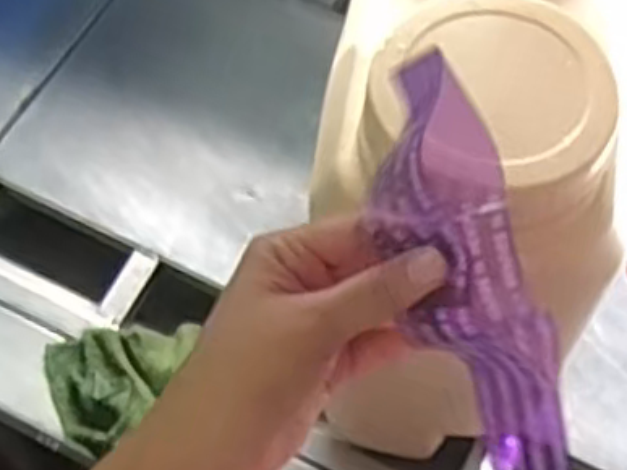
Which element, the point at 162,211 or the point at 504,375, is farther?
the point at 162,211

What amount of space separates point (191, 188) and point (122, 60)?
0.196m

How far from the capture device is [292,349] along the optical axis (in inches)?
14.51

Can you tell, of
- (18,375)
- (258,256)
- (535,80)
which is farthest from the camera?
(18,375)

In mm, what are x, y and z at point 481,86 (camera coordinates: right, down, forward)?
(79, -70, 470)

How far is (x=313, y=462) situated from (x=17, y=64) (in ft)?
1.783

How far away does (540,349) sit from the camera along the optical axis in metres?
0.394

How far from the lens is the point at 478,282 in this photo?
1.174 ft

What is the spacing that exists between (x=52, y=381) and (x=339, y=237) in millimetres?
547

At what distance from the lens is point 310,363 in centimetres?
37.2

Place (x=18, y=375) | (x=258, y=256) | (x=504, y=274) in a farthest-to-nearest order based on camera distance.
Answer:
(x=18, y=375) → (x=258, y=256) → (x=504, y=274)

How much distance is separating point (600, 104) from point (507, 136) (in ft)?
0.159

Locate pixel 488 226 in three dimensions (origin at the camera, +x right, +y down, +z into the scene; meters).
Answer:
(0.061, -0.003, 0.352)

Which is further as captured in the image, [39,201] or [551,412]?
[39,201]

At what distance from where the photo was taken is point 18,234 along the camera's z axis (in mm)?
954

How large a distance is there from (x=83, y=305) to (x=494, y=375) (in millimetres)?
593

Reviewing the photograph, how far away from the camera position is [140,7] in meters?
1.100

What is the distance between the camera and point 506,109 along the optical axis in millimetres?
466

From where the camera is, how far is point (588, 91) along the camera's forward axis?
47.1cm

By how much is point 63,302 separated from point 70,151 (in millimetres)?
157

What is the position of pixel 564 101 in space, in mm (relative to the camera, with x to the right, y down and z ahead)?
(118, -63, 468)

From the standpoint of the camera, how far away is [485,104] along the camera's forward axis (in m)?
0.467
